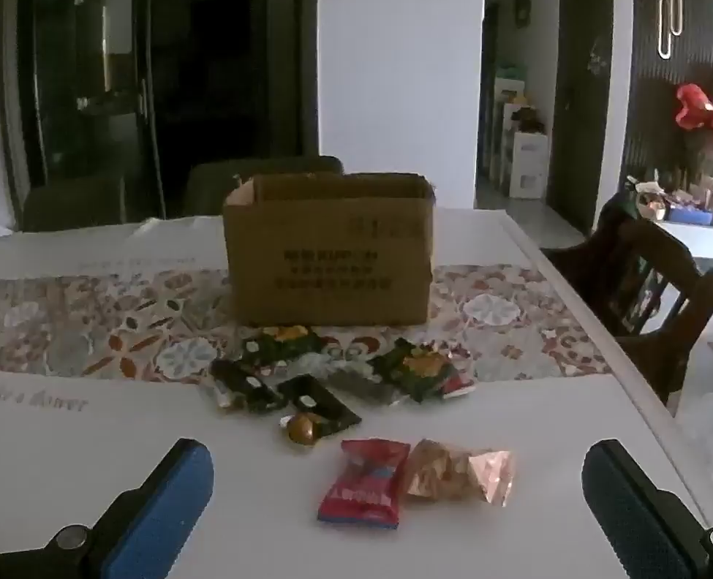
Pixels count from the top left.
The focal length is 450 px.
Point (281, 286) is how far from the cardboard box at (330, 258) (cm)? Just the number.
6.6

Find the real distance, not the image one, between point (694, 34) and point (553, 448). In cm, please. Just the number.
293.9

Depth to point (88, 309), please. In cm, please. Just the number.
59.3

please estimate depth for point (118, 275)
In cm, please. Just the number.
70.1

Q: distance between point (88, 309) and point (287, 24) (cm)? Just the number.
140.8

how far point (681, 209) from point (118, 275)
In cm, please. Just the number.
258.0

